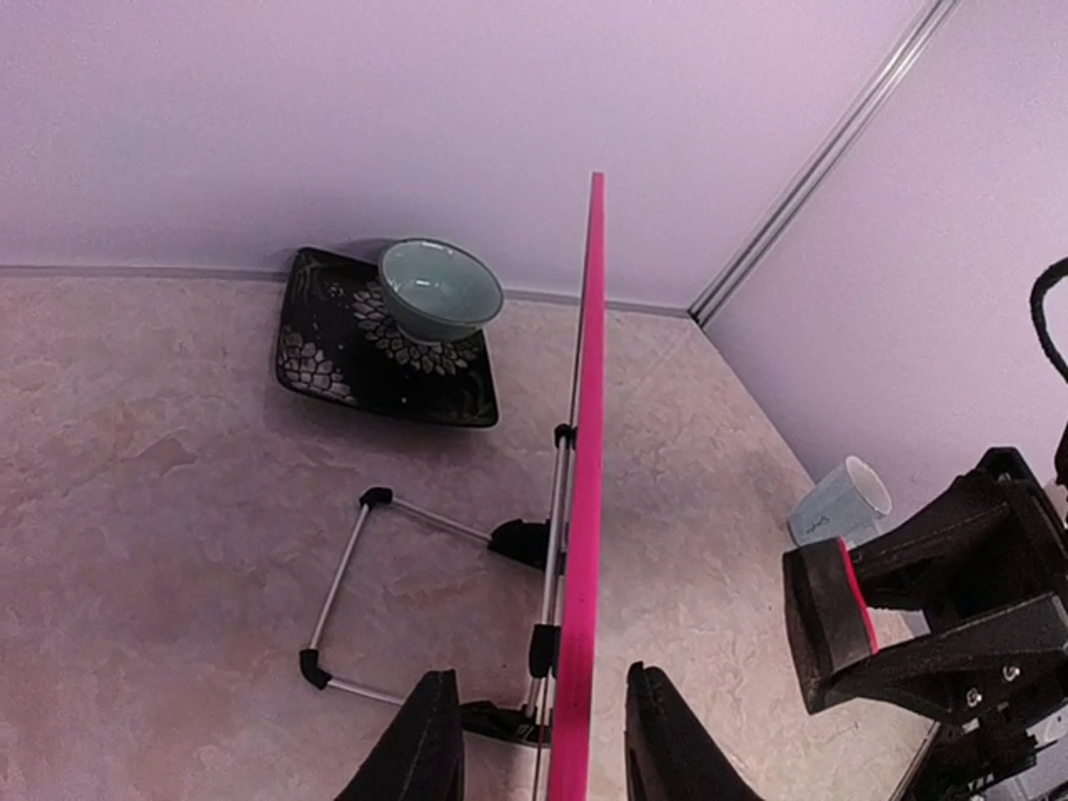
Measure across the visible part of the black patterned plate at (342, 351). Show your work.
True span ≈ 19.4 cm
Opposite edges: (282, 314), (490, 371)
Apparent span = √((490 − 282)² + (371 − 314)²) = 216 px
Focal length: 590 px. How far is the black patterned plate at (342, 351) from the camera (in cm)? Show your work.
Depth = focal length × true span / apparent span = 590 × 19.4 / 216 = 53.0 cm
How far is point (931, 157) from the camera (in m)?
0.664
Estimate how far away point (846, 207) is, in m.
0.783
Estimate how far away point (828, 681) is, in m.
0.144
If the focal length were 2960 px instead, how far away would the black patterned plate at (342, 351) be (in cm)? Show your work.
Depth = focal length × true span / apparent span = 2960 × 19.4 / 216 = 265.9 cm
